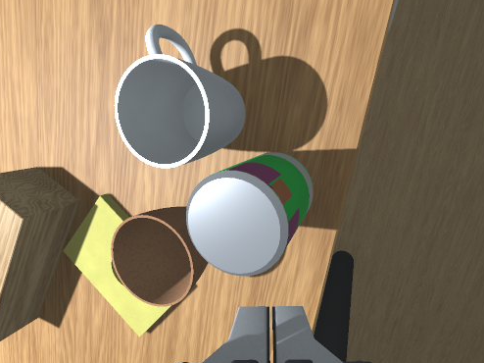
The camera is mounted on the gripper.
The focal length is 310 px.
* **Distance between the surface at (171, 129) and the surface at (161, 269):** 145 mm
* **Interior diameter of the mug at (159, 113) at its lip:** 77 mm
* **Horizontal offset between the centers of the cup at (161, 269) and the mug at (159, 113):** 131 mm
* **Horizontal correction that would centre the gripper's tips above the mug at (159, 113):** 136 mm
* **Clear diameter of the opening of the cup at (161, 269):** 82 mm
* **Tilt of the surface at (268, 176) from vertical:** 0°
